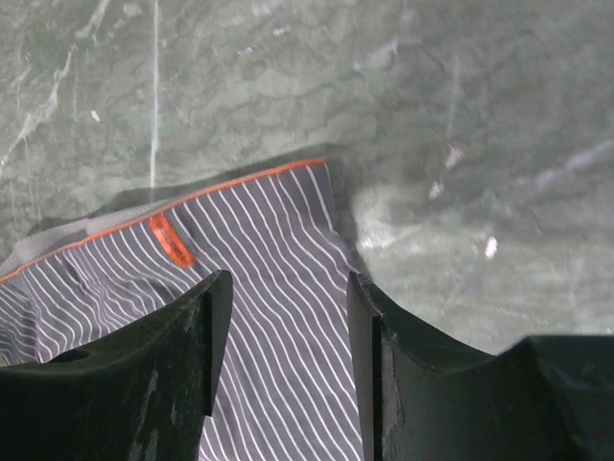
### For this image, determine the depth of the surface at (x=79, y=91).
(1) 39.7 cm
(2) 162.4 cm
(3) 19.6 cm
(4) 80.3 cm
3

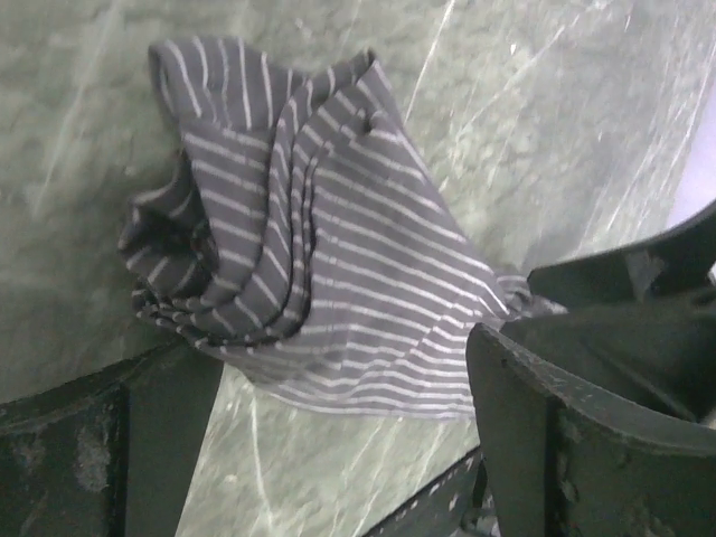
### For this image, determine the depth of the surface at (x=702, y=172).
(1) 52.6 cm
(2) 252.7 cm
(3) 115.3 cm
1

